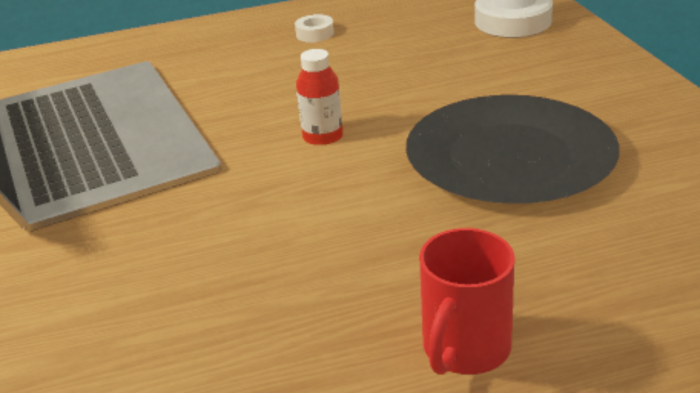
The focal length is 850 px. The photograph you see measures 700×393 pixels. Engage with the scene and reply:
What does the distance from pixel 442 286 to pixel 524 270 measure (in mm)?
163

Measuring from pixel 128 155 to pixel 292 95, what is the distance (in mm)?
228

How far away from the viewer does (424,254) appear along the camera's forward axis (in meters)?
0.66

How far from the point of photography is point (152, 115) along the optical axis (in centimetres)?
103.2

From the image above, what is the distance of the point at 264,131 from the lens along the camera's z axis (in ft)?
3.29

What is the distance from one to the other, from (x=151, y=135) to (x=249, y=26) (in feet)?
1.12

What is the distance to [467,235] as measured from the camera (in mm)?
675

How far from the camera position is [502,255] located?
26.11 inches

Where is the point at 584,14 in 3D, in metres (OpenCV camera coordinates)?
(0.331, -0.259, 1.210)

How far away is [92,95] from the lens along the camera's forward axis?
1.09m

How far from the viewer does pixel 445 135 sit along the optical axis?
3.109 ft

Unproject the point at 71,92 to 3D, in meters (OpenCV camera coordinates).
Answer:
(-0.364, -0.136, 1.100)

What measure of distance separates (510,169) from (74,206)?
45.4 cm

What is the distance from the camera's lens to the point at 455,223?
0.83 meters
